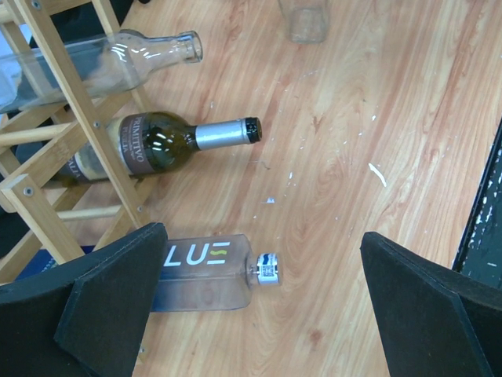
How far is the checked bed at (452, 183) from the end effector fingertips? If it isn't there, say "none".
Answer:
none
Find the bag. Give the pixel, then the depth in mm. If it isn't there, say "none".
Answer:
none
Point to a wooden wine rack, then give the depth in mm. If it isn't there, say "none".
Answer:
(51, 155), 280 mm
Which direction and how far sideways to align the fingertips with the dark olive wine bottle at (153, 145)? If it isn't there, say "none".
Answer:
123 mm left
